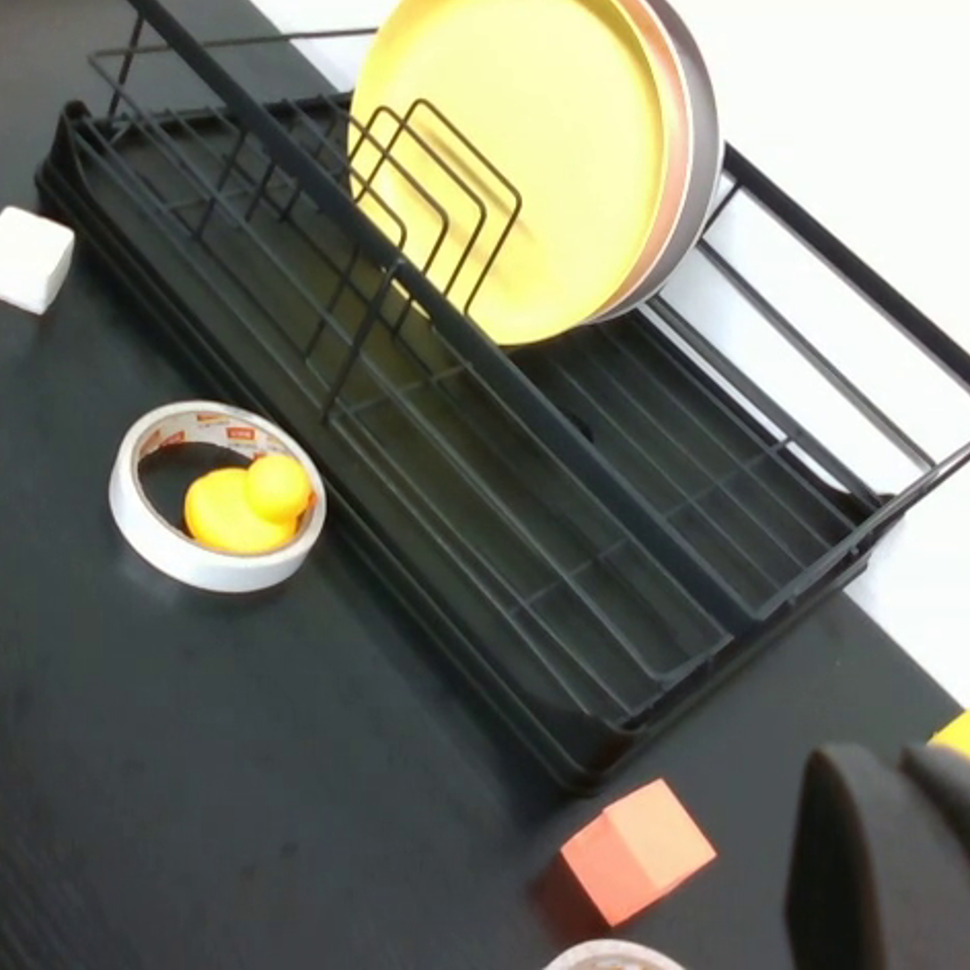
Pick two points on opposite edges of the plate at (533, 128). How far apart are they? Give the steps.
Real span ≈ 17.1 cm
Edges: (352, 164), (666, 164)
Span in the image = 666 - 352 = 314 px
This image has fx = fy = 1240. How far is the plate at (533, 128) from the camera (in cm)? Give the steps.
Distance = focal length · real span / span in the image = 1240 · 17.1 / 314 = 67.5 cm
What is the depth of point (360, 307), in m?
0.670
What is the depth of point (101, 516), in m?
0.526
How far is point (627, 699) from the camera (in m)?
0.568
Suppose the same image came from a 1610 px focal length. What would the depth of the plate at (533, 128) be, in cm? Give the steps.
Distance = focal length · real span / span in the image = 1610 · 17.1 / 314 = 87.7 cm
